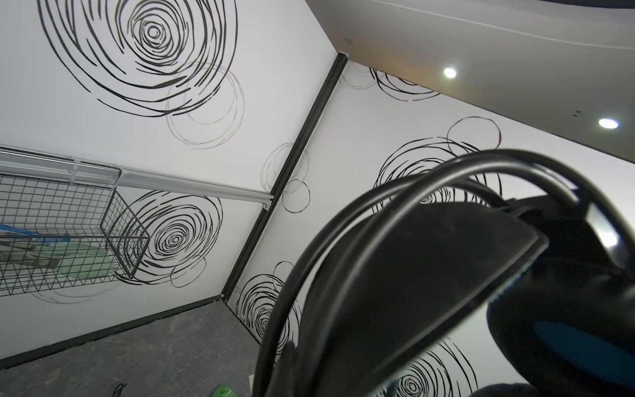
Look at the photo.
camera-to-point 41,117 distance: 39.4 cm
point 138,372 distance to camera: 60.0 cm
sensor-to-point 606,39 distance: 163.4 cm
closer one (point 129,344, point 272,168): point 129,344
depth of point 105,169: 46.7 cm
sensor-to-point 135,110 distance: 49.2 cm
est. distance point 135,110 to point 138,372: 56.9 cm
